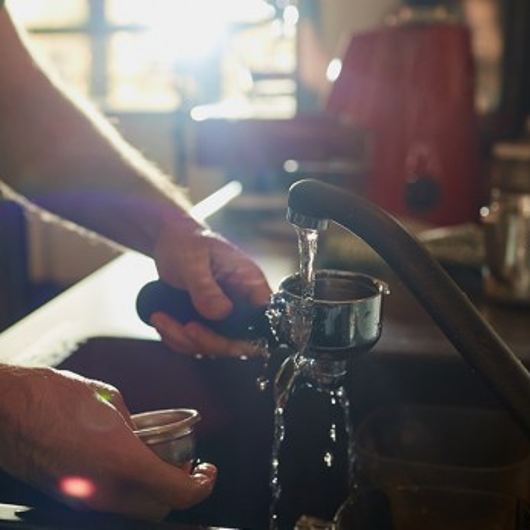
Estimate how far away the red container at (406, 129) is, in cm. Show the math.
Endpoints: (404, 24), (406, 217)
Physical size ~ 36.5 cm
Size in the image = sqrt((406 - 404)**2 + (217 - 24)**2) = 193 px
Focal length ~ 1060 px
Distance from the camera = focal length * physical size / size in the image = 1060 * 36.5 / 193 = 200.5 cm
